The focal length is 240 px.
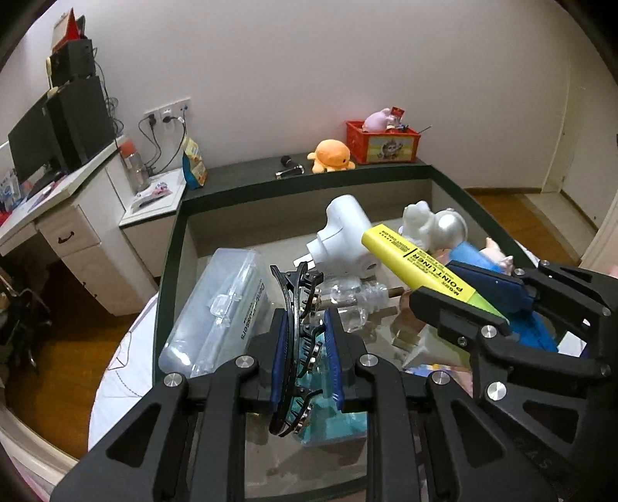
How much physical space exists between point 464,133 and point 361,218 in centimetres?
167.0

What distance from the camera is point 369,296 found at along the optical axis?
161mm

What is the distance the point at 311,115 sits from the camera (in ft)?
3.356

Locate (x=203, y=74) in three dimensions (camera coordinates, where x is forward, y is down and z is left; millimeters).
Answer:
(761, -796, 442)

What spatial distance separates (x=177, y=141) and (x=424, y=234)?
116.4cm

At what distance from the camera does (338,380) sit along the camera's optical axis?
7.3 centimetres

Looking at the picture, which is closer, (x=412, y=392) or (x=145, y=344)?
(x=412, y=392)

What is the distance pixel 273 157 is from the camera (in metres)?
1.126

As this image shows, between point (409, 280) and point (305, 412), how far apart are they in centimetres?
8.3

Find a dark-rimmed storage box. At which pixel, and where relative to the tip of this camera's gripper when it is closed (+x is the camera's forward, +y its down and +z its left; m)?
[166, 278], offset (0.010, -0.018, 0.092)

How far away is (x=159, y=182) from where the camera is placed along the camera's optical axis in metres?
0.936

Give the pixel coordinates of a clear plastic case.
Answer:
(220,309)

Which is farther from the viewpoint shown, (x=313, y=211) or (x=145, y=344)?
(x=313, y=211)

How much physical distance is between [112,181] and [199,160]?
1.361ft

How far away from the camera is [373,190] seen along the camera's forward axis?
0.792 feet

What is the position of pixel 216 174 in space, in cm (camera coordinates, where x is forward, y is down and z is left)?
(103.0, -37.7, 40.9)

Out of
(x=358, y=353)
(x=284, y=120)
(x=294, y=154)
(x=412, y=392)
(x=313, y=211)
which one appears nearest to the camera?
(x=412, y=392)

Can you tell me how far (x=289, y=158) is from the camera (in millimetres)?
1035

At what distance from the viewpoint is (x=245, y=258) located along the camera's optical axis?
0.452 ft
